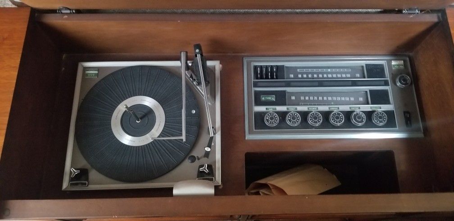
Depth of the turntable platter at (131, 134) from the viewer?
38.7 inches.
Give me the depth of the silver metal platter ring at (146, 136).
38.5 inches.
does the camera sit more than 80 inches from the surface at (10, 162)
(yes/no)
No.
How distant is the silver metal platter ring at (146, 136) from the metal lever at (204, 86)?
6.5 inches.
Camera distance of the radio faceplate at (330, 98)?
40.5 inches.
